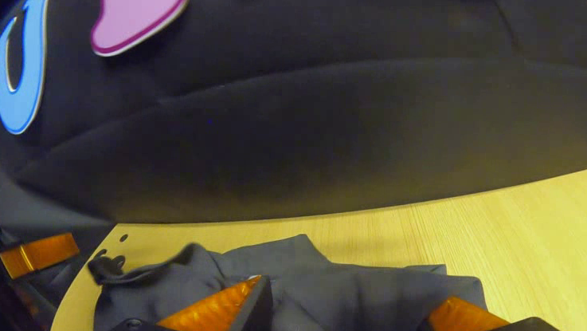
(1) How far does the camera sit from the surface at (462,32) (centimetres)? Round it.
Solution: Close to 17cm.
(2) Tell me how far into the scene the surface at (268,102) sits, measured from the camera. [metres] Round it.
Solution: Around 0.25m.
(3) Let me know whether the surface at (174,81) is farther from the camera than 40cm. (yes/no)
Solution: No.
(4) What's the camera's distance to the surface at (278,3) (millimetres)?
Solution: Depth: 179mm.
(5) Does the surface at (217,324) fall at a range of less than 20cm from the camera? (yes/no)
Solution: Yes.
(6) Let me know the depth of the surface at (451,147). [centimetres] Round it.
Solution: I'd estimate 27cm.
